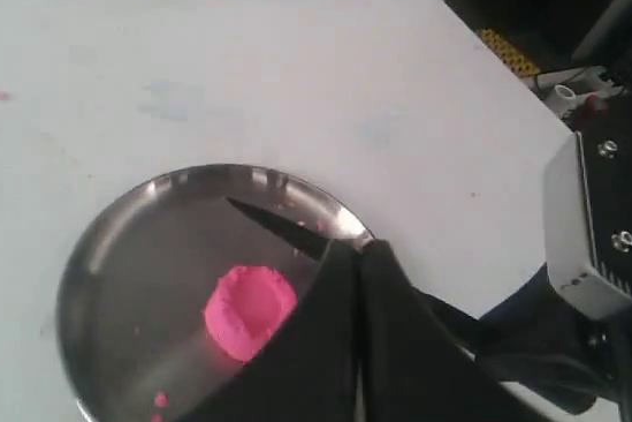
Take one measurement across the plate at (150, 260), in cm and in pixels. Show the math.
Real size ≈ 24.4 cm
Edge pixels: (74, 387), (288, 174)
Size in the image = √((288 - 74)² + (387 - 174)²) = 302 px
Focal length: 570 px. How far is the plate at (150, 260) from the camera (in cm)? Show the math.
Distance from the camera = focal length × real size / size in the image = 570 × 24.4 / 302 = 46.1 cm
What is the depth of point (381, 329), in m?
0.082
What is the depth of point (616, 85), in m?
2.751
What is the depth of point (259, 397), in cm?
6.5
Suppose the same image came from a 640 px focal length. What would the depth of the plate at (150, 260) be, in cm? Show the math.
Distance from the camera = focal length × real size / size in the image = 640 × 24.4 / 302 = 51.7 cm
